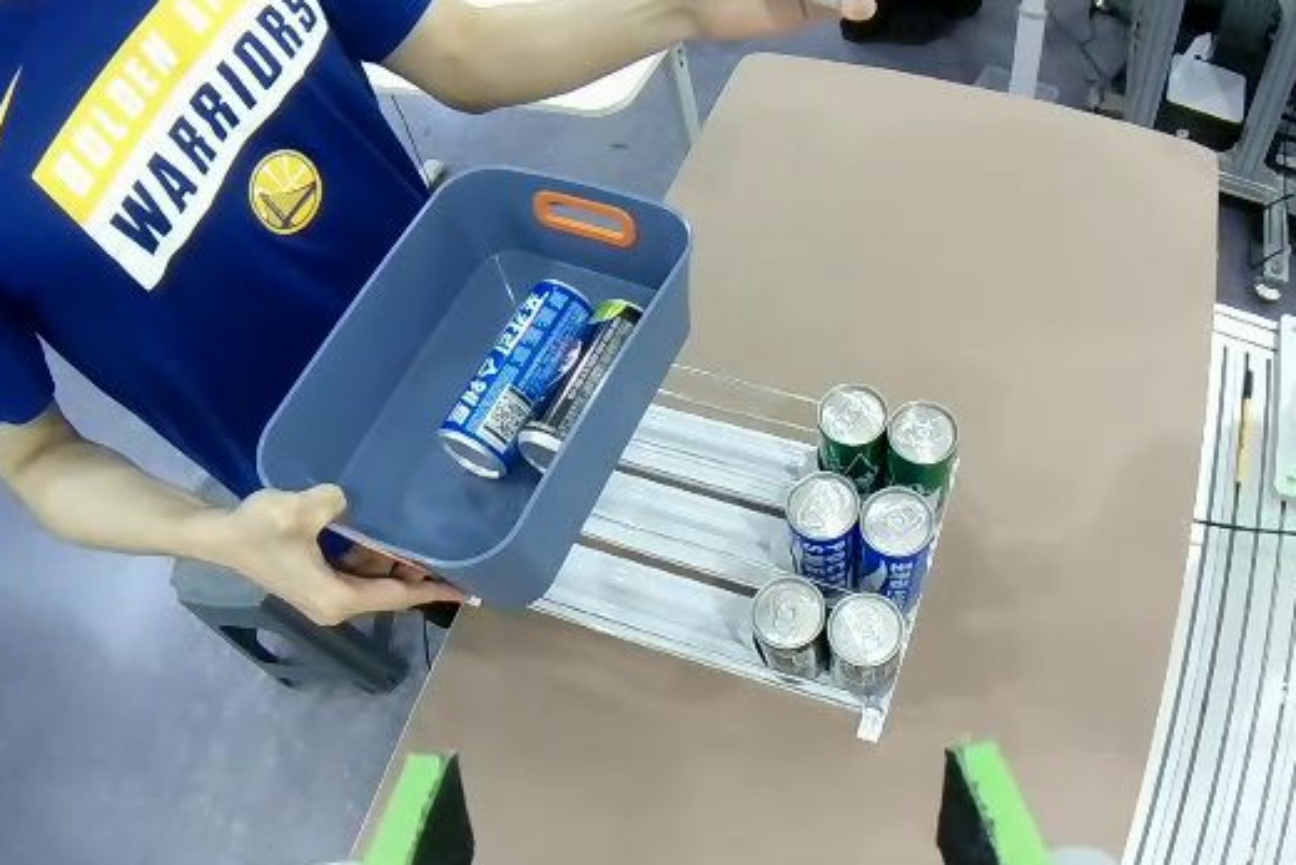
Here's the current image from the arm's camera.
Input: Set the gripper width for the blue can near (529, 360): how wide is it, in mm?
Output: Approximately 45mm.
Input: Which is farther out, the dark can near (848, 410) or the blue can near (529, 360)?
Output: The more distant is the dark can.
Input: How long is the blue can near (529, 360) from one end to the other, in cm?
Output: 13.7cm end to end.
